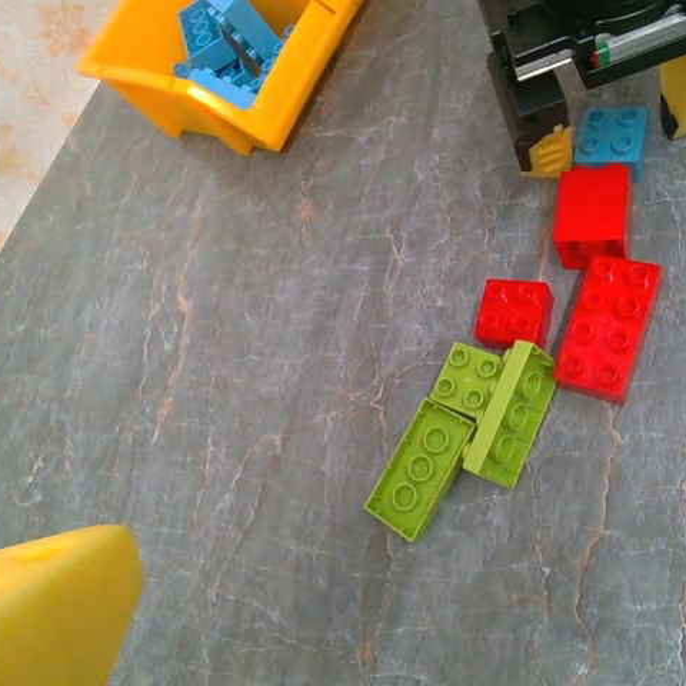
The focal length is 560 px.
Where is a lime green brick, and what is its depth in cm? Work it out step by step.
Pixel: (496, 418)
Edge pixels: (485, 478), (539, 350)
Size in pixels = sqrt((539 - 485)^2 + (478 - 350)^2) = 139 px
True size: about 6.4 cm
Distance = focal length * true size / size in pixels = 560 * 6.4 / 139 = 25.8 cm
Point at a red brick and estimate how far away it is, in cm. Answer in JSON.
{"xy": [592, 212], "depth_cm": 26.1}
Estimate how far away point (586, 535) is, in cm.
24.7
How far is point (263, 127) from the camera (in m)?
0.372
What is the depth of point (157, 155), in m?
0.481
